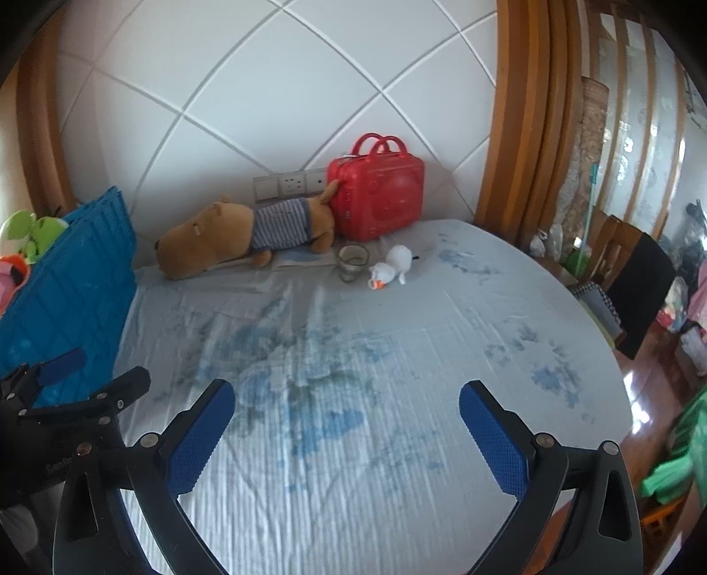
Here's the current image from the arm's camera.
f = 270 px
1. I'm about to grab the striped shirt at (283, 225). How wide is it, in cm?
14.5 cm
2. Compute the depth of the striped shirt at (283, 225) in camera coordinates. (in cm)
65.6 cm
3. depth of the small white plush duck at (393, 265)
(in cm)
63.7 cm
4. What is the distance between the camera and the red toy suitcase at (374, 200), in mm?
678 mm
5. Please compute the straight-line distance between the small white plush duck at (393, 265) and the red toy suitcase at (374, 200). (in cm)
18.9 cm
